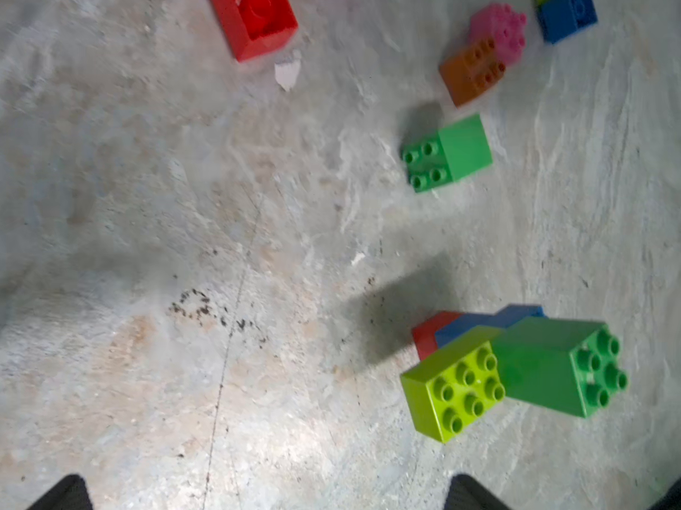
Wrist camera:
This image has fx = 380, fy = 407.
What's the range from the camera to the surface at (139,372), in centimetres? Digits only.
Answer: 16.8
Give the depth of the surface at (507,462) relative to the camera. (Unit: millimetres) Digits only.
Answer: 311
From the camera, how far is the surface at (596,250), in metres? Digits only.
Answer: 0.400
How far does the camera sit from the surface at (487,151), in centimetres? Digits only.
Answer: 27.8
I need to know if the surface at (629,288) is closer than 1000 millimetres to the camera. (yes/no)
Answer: Yes.
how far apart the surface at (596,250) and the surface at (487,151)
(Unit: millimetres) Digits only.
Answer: 192
